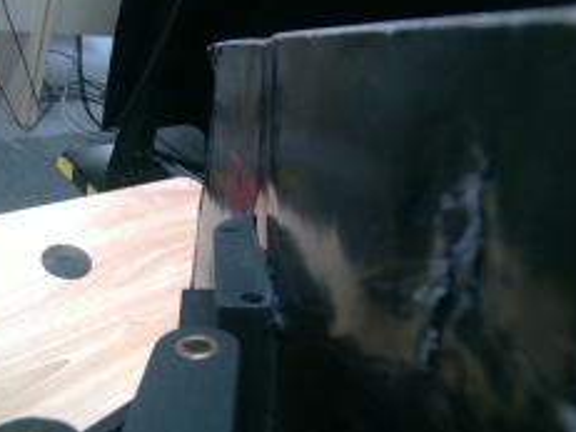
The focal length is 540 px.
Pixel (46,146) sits 167.3 cm from the camera.
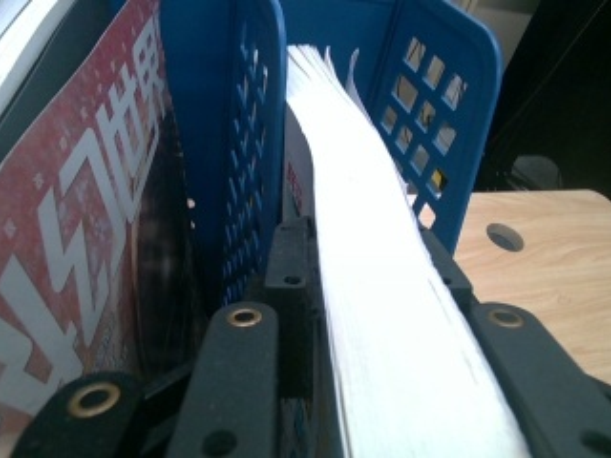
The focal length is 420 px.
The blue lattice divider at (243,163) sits 19.0 cm from the camera.
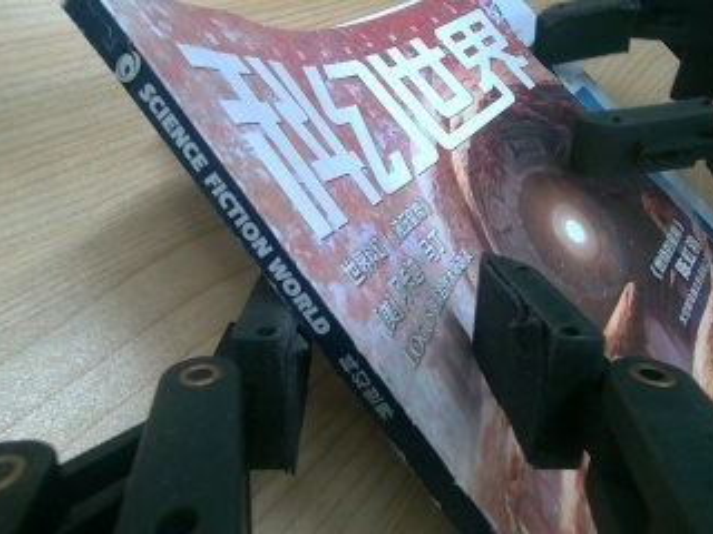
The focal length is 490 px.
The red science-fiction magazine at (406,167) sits 14.0 cm from the camera.
